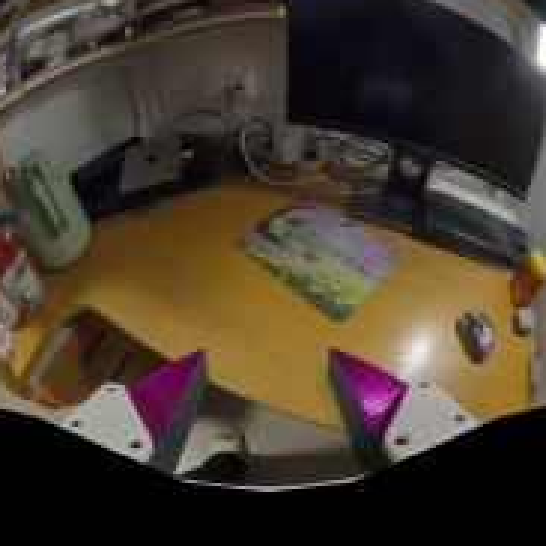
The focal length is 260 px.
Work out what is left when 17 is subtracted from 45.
Subtracting 17 from 45 leaves 28.
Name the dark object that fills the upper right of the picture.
A computer monitor
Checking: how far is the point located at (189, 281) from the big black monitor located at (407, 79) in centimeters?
53.9 centimetres.
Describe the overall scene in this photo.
A cluttered wooden desk sits against a pale wall, holding computer equipment, tangled cables, a green jug and a colourful mat. A shelf with assorted items runs above it, and a chair is partly tucked in at the lower left. The two jaws of a gripper, with magenta pads, reach in from the bottom.
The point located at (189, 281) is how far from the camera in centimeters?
45.4 centimetres.
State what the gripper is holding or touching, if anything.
Nothing
